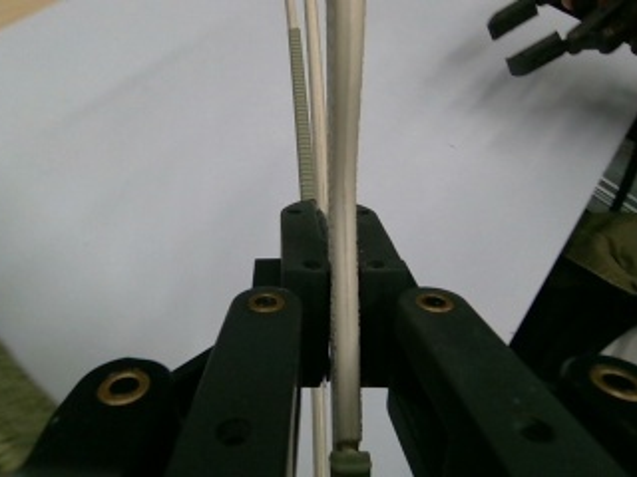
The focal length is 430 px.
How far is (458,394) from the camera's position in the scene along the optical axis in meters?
0.058

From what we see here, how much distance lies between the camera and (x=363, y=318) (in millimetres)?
86

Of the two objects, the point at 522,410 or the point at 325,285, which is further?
the point at 325,285

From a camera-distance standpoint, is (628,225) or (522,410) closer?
(522,410)

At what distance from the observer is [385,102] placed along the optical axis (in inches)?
16.21

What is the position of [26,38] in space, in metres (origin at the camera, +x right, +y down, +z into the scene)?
(-0.265, -0.182, 0.377)

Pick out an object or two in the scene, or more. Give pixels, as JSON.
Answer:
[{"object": "hanger", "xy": [343, 150]}]

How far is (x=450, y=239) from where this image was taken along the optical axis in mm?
350

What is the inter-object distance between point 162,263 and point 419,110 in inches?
10.77

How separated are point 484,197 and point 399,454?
221 millimetres

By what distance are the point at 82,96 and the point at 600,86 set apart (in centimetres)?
52.1

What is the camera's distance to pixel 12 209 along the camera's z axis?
0.297m

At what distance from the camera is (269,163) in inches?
13.95

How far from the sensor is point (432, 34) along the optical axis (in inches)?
18.70

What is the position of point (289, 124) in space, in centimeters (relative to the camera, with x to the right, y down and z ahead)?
(-2.6, -10.0, 37.8)

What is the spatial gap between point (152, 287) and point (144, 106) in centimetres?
16.8

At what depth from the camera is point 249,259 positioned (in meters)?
0.311

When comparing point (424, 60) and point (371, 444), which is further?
point (424, 60)
